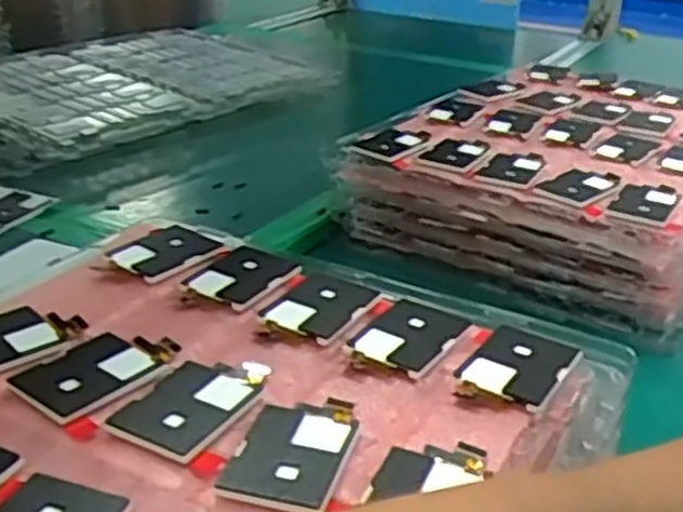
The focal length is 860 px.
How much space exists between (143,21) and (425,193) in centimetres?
62.6

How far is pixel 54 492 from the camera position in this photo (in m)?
0.26

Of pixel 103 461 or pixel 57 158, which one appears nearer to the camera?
pixel 103 461

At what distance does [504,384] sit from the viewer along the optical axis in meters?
0.32

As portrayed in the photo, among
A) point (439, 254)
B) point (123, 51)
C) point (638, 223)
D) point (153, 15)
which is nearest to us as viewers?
point (638, 223)

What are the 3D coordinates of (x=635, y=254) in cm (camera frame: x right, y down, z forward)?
(16.9, -0.1, 49.4)

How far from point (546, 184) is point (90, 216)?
1.038 ft

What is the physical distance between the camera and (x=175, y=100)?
753 millimetres

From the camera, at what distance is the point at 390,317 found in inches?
14.14

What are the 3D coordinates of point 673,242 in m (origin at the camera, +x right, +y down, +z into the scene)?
(0.191, -0.008, 0.495)

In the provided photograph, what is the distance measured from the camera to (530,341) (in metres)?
0.35

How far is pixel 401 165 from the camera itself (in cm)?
57.4

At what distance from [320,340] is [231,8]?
0.94 m

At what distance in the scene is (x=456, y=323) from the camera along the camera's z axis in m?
0.36

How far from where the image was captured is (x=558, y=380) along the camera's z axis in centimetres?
32.7

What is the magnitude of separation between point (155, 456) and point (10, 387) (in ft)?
0.22

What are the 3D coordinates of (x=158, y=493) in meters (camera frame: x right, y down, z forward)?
(-0.058, 0.075, 0.271)

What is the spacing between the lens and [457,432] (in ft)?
0.99

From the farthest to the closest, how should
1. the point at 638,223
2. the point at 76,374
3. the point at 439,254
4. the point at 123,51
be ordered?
the point at 123,51, the point at 439,254, the point at 638,223, the point at 76,374

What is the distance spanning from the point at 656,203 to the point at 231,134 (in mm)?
417

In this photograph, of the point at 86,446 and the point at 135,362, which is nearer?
the point at 86,446

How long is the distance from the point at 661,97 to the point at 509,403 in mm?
488

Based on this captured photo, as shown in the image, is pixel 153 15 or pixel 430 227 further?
pixel 153 15
